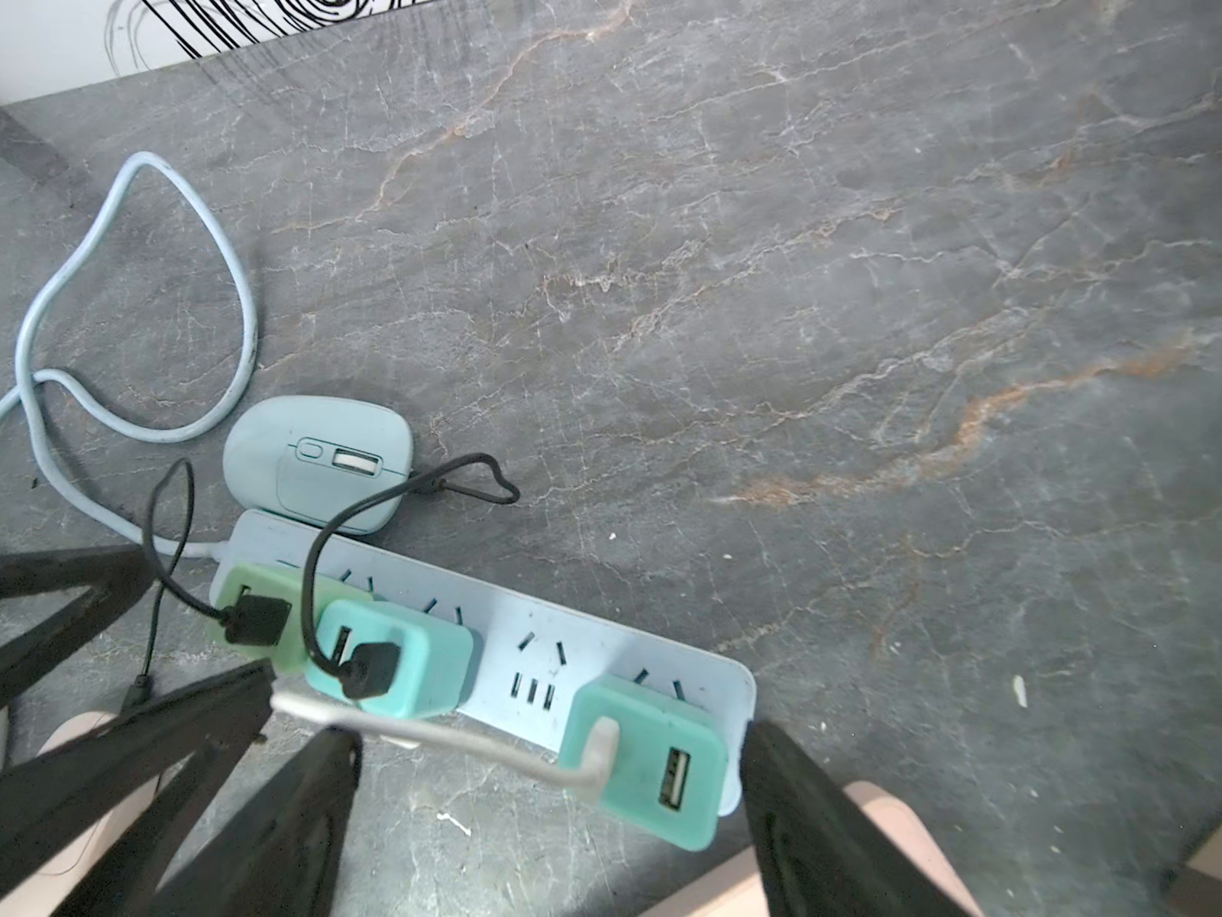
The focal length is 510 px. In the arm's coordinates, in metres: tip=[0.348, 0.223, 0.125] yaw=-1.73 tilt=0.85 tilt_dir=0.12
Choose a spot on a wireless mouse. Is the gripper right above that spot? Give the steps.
Wireless mouse: pixel (312, 450)
Where the gripper would land: (587, 729)
Offset right in the image ≈ -0.136 m
Offset up in the image ≈ 0.095 m
Image right, in the arm's axes = (cos(yaw), sin(yaw)) = (cos(-1.73), sin(-1.73)) = (-0.159, -0.987)
Image up, in the arm's axes = (-sin(yaw), cos(yaw)) = (0.987, -0.159)
Move = offset right · image right + offset up · image up = -0.136 · (-0.159, -0.987) + 0.095 · (0.987, -0.159) = (0.115, 0.119) m
Goal = tip + move = (0.348, 0.223) + (0.115, 0.119) = (0.463, 0.342) m
Distance to move = √(0.115² + 0.119²) = 0.165 m
Lined up (within 0.02 m)? 0.165 ≥ 0.02, so no
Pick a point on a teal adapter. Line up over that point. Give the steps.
Teal adapter: pixel (664, 791)
Where the gripper would land: (587, 729)
Offset right in the image ≈ 0.015 m
Offset up in the image ≈ -0.014 m
Image right, in the arm's axes = (cos(yaw), sin(yaw)) = (cos(-1.73), sin(-1.73)) = (-0.159, -0.987)
Image up, in the arm's axes = (-sin(yaw), cos(yaw)) = (0.987, -0.159)
Move = offset right · image right + offset up · image up = 0.015 · (-0.159, -0.987) + (-0.014) · (0.987, -0.159) = (-0.016, -0.013) m
Goal = tip + move = (0.348, 0.223) + (-0.016, -0.013) = (0.332, 0.210) m
Distance to move = √((-0.016)² + (-0.013)²) = 0.021 m
Lined up already (within 0.02 m)? 0.021 ≥ 0.02, so no
